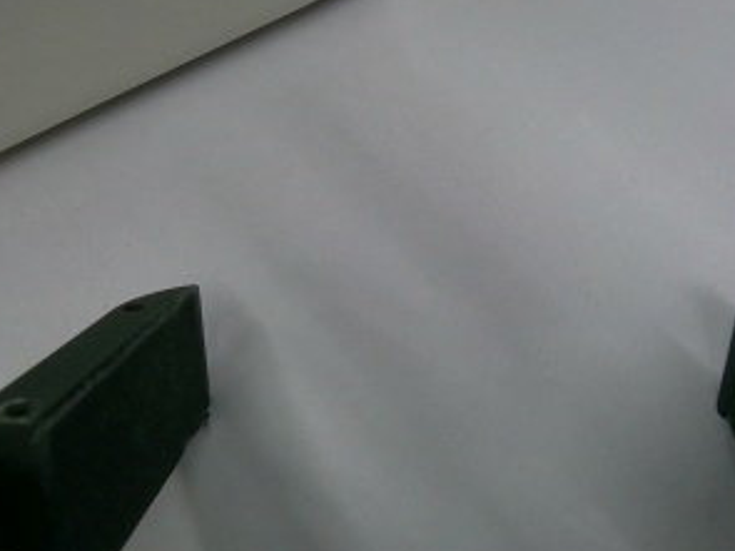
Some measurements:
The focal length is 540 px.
the box wall at x=33, y=53 distance from lens = 4.3 in
depth order the spot at pixel x=389, y=497 vs the spot at pixel x=33, y=250 - farther = the spot at pixel x=33, y=250
the spot at pixel x=232, y=387 z distance from camera = 3.6 in
depth reading for the spot at pixel x=28, y=213 = 4.7 in
the spot at pixel x=616, y=482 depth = 3.6 in
distance between the box wall at x=33, y=53 and the spot at pixel x=616, y=482 = 5.3 in
the spot at pixel x=357, y=41 z distance from camera = 5.4 in
the spot at pixel x=394, y=312 distance to camera = 4.2 in
